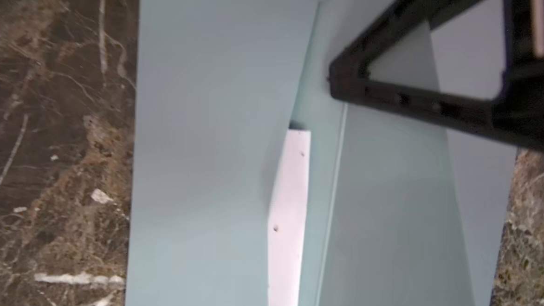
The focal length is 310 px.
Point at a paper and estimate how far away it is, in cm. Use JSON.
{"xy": [290, 185], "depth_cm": 14.4}
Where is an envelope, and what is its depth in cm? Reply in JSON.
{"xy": [244, 34], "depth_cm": 15.4}
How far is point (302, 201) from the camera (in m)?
0.142
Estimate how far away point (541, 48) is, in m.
0.068
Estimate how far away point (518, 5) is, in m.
0.073
